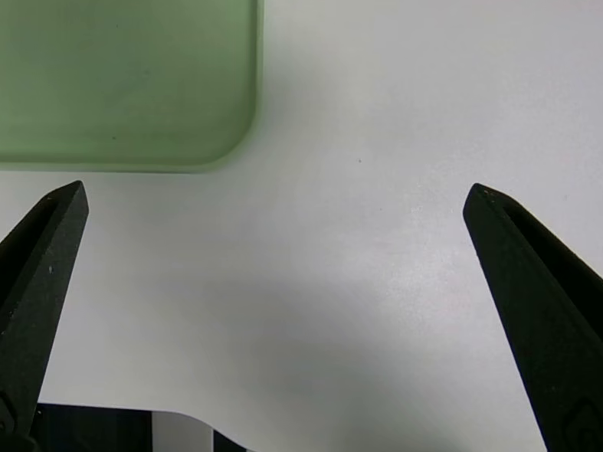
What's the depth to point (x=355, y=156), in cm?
26.9 centimetres
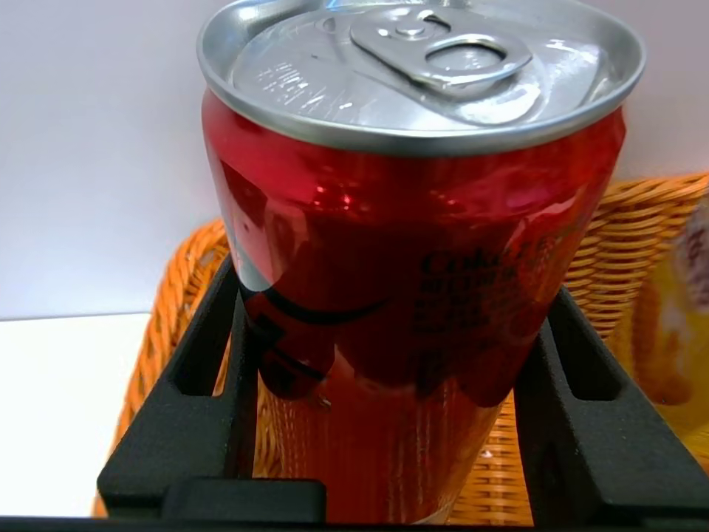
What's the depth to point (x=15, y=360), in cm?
31.4 centimetres
